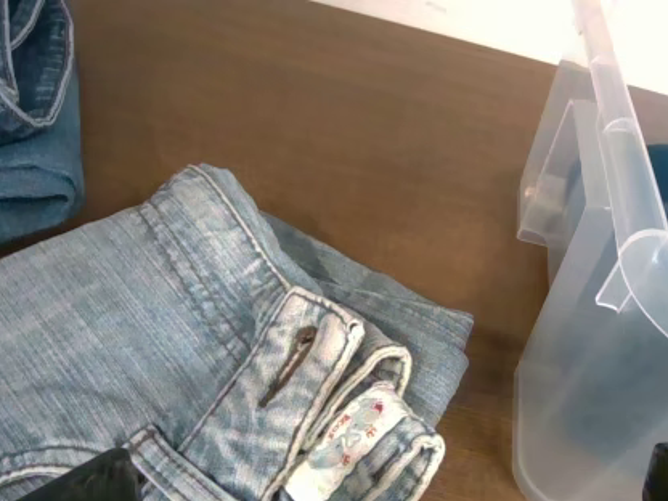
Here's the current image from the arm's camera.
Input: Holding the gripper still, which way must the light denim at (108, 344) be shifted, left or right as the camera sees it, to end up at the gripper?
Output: right
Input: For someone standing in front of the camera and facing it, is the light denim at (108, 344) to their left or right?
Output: right
